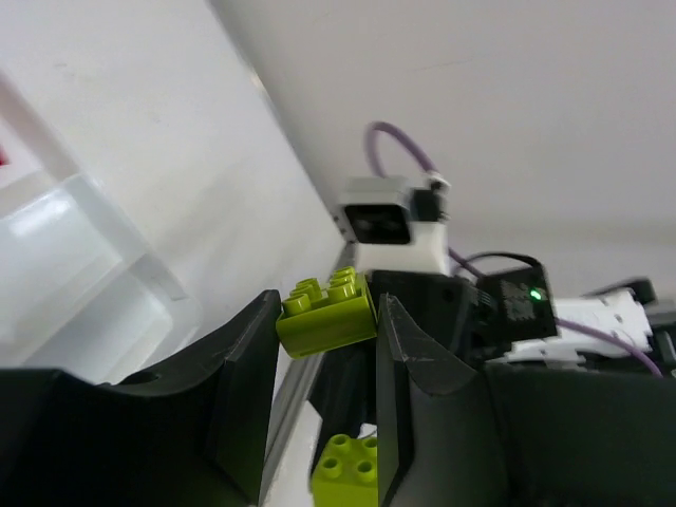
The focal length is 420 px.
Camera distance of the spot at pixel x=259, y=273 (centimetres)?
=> about 54.2 cm
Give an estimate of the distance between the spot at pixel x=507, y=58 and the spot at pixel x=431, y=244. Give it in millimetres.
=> about 467 mm
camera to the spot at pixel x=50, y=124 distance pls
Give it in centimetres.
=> about 35.1 cm
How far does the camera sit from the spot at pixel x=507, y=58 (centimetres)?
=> about 58.7 cm
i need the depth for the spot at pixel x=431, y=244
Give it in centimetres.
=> about 25.8 cm
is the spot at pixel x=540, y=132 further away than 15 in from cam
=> yep
